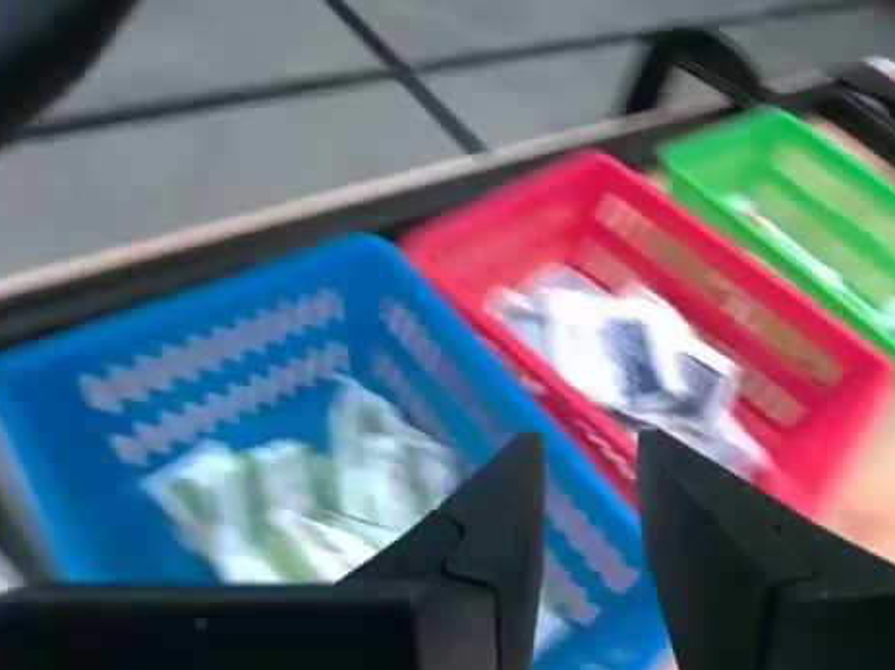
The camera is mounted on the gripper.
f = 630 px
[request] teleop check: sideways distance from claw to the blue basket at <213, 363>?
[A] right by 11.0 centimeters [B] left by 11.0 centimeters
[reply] [B]
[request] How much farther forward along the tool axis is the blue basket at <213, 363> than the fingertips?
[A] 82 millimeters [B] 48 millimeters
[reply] [A]
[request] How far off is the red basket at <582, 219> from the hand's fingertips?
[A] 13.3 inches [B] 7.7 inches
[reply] [B]
